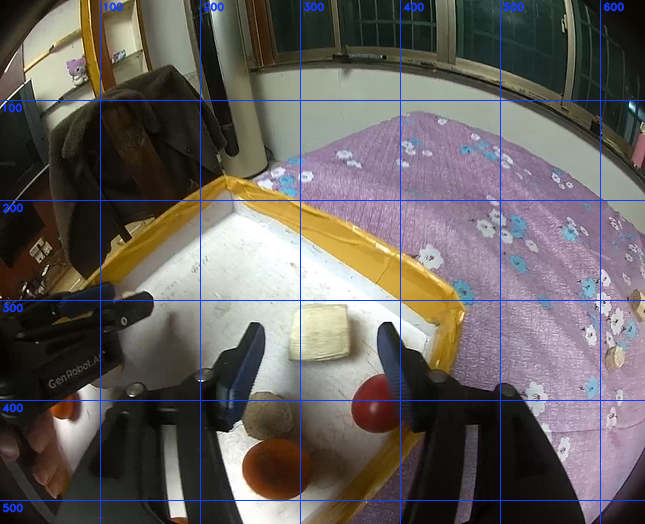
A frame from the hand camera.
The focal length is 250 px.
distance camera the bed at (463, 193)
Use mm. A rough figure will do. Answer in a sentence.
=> That's 253 millimeters.
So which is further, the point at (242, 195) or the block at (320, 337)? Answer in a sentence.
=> The point at (242, 195), it's more distant.
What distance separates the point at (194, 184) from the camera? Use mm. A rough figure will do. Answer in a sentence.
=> Its depth is about 865 millimeters.
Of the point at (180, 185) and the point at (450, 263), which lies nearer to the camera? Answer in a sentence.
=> That's the point at (450, 263).
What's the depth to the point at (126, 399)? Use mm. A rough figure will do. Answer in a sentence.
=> The depth is 54 millimeters.
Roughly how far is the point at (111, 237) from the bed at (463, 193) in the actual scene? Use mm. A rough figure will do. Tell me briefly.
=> Roughly 956 millimeters in a straight line.
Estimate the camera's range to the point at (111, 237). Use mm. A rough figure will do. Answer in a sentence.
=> I'd estimate 621 millimeters.
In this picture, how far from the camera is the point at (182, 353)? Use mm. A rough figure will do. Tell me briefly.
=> Roughly 146 millimeters.
